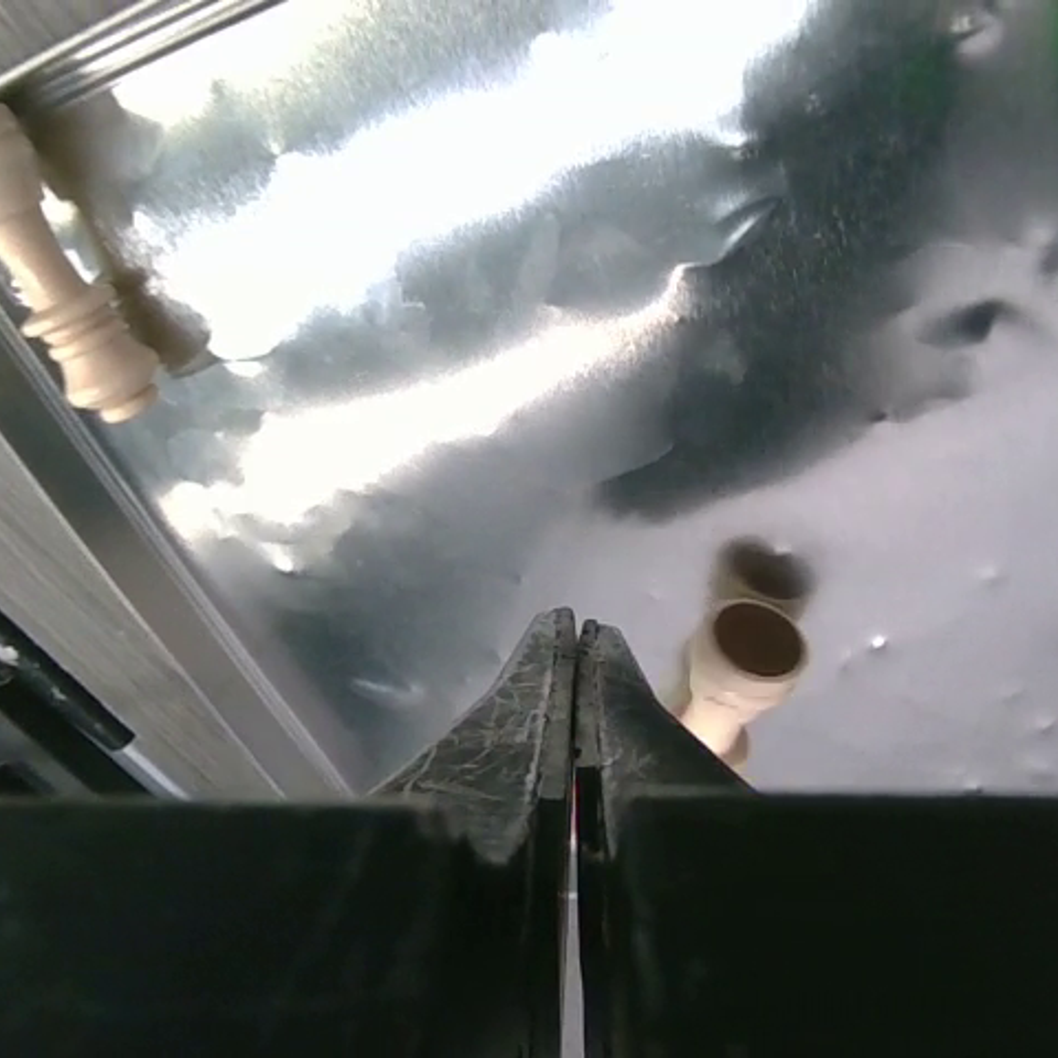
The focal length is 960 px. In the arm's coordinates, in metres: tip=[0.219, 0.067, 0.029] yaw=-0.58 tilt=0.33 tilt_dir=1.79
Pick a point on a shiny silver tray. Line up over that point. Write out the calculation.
Shiny silver tray: at (644, 292)
Going straight down, the gripper lands at: (606, 554)
Offset right in the image ≈ 0.005 m
Offset up in the image ≈ 0.049 m
Image right, in the arm's axes = (cos(yaw), sin(yaw)) = (cos(-0.58), sin(-0.58)) = (0.836, -0.548)
Image up, in the arm's axes = (-sin(yaw), cos(yaw)) = (0.548, 0.836)
Move = offset right × image right + offset up × image up = 0.005 × (0.836, -0.548) + 0.049 × (0.548, 0.836) = (0.031, 0.038) m
New position = tip + move = (0.219, 0.067) + (0.031, 0.038) = (0.250, 0.105) m
Distance to move = √(0.031² + 0.038²) = 0.049 m
Already lined up (within 0.02 m)? 0.049 ≥ 0.02, so no
